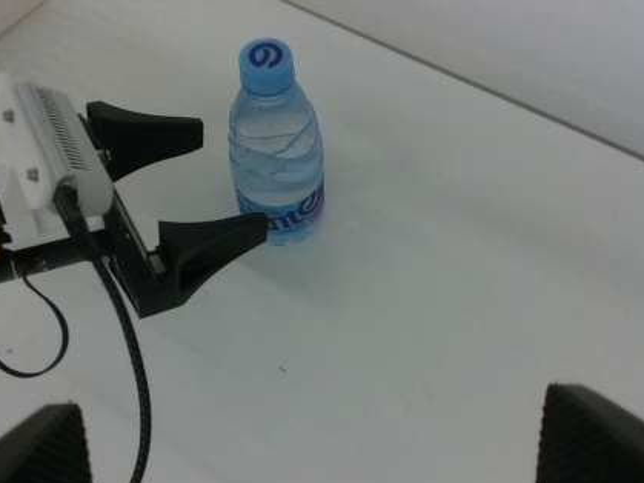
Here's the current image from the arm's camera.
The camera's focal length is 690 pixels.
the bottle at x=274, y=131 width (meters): 0.063
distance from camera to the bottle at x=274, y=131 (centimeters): 43.9
